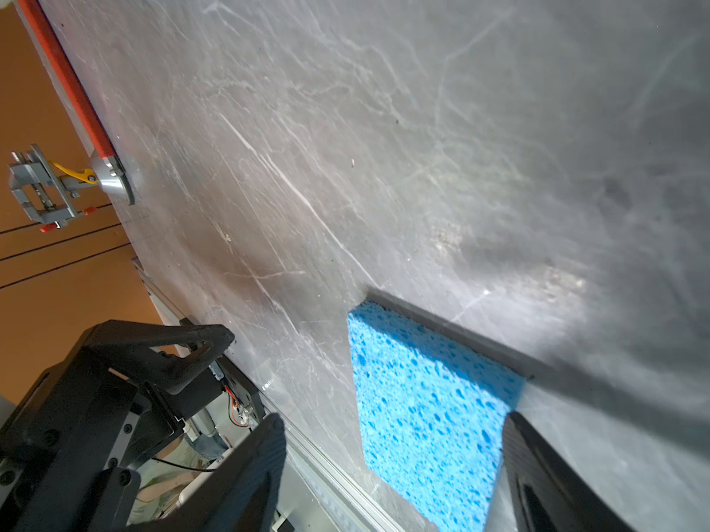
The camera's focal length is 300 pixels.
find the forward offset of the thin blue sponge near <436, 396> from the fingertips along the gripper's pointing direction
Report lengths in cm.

2.2 centimetres

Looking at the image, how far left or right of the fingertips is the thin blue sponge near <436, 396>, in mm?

16 millimetres to the right

